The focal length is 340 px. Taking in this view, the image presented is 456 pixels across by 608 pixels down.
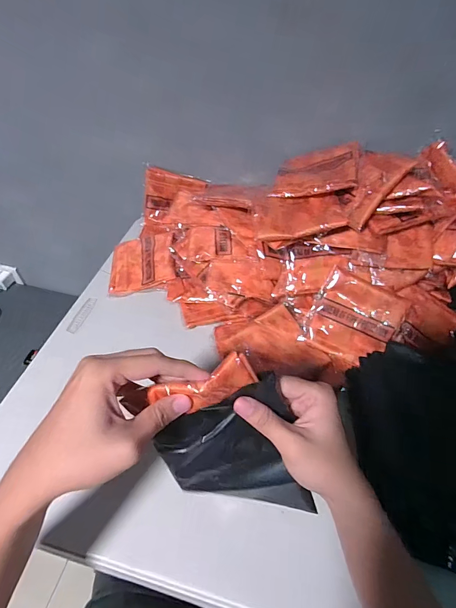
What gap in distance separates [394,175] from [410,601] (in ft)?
1.577

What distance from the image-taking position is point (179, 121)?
1.105 metres

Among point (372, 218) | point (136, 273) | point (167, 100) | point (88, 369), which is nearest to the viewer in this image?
point (88, 369)

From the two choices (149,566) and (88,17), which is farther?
(88,17)

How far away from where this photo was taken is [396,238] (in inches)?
20.40

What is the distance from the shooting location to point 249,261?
22.07 inches

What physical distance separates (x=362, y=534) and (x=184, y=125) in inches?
45.61

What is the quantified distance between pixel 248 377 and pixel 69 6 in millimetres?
1088

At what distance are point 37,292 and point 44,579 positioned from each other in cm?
79.5

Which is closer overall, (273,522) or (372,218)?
(273,522)

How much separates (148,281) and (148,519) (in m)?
0.363

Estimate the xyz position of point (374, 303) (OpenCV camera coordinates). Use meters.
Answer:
(0.220, 0.000, 0.514)

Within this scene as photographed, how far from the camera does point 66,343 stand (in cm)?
53.5

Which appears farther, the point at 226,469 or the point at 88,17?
the point at 88,17

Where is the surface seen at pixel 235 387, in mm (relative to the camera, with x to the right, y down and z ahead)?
(6, 70, 288)

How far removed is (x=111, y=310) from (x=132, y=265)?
97 millimetres

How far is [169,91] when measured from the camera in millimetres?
1062

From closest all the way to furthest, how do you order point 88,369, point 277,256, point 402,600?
point 88,369 < point 402,600 < point 277,256

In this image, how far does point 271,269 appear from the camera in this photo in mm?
546

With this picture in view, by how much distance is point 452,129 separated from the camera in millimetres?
691

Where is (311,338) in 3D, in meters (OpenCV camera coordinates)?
(0.127, 0.052, 0.524)

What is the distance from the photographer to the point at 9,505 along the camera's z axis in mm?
234

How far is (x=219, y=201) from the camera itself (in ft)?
1.872
